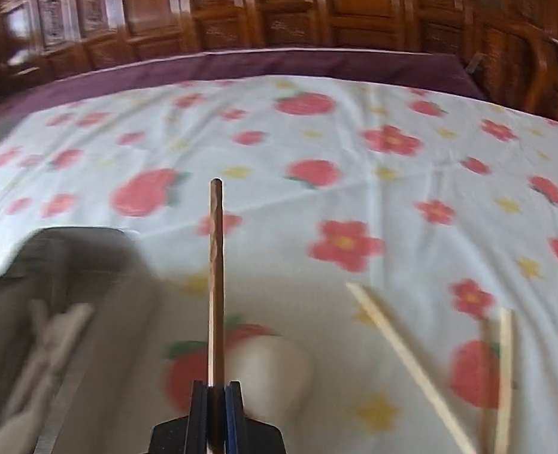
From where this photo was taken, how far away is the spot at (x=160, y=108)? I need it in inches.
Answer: The depth is 20.8 in.
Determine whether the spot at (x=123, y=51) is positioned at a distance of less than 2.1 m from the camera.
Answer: Yes
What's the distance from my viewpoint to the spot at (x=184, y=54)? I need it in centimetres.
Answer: About 116.4 cm from the camera.
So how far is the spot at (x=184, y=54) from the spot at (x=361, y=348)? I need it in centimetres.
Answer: My estimate is 121.8 cm.
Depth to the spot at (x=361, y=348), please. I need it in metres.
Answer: It's roughly 0.225 m from the lens.
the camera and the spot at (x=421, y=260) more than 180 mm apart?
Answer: Yes
